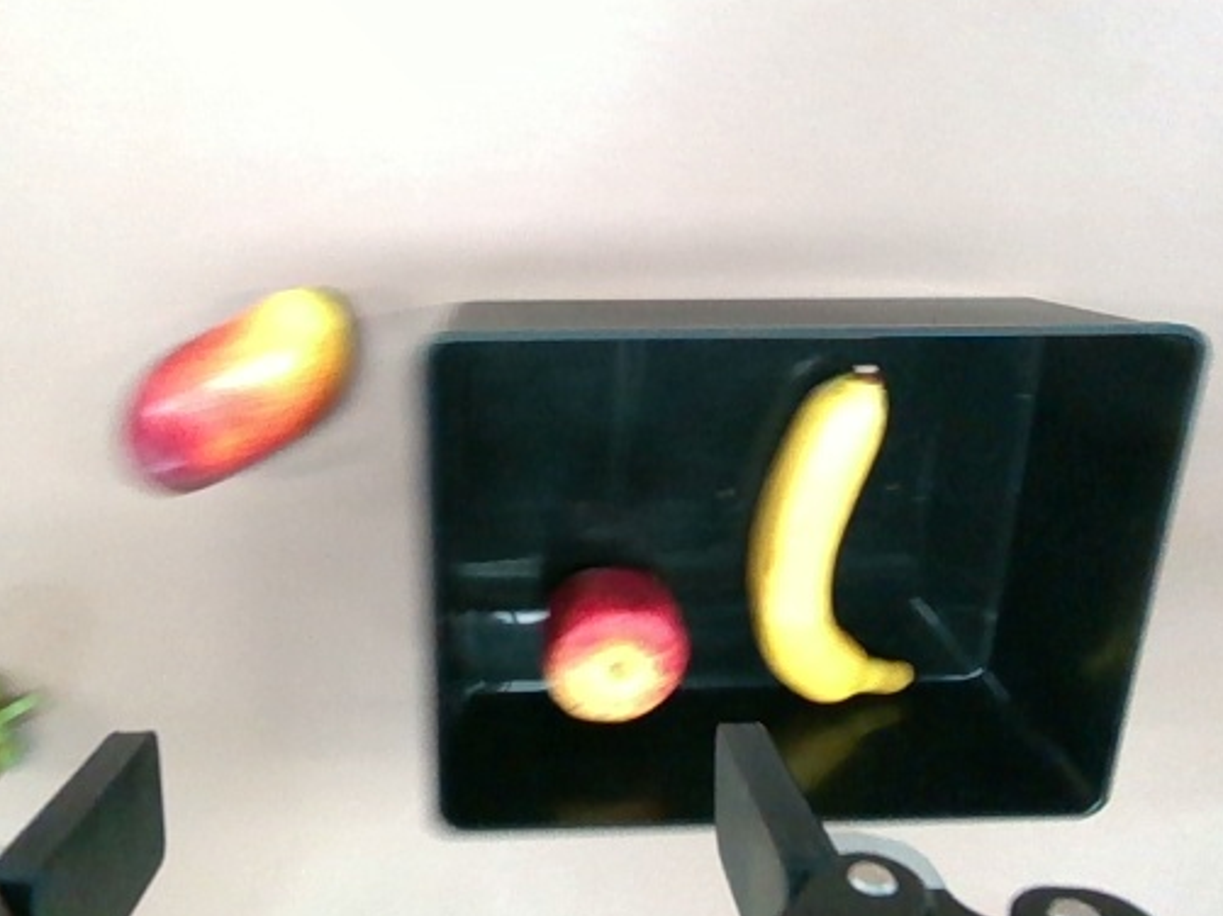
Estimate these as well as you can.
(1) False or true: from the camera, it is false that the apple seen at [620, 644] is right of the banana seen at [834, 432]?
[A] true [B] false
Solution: A
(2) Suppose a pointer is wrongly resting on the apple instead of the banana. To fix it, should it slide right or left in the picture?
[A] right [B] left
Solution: A
